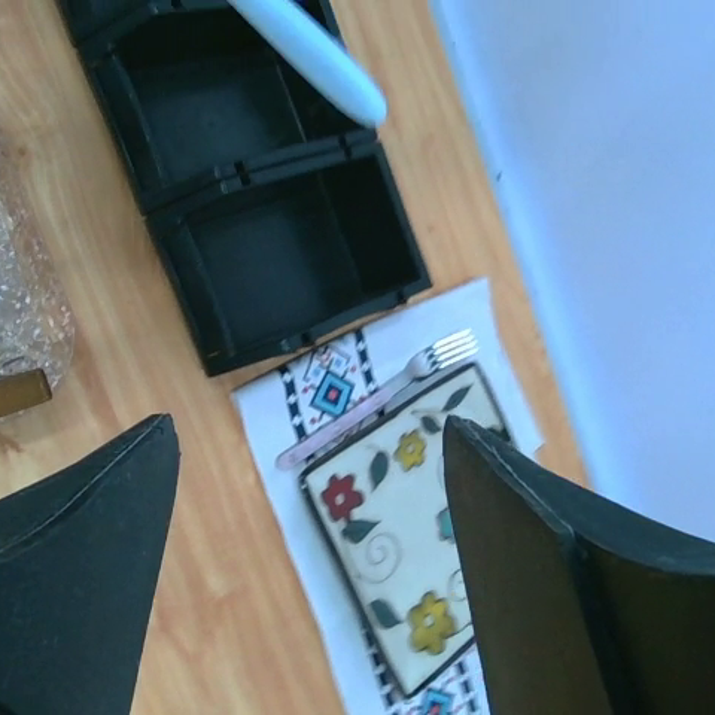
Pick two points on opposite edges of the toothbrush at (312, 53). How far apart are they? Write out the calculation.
Real span: about 1.4 cm
Edges: (296, 70), (330, 36)
Span in pixels = sqrt((330 - 296)^2 + (70 - 36)^2) = 48 px
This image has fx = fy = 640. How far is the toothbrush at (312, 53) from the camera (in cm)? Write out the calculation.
Depth = focal length * real span / span in pixels = 640 * 1.4 / 48 = 18.7 cm
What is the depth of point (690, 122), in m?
0.51
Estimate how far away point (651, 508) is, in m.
0.67
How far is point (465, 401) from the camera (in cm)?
58.0
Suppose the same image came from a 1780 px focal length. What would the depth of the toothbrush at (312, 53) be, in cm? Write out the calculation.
Depth = focal length * real span / span in pixels = 1780 * 1.4 / 48 = 51.9 cm
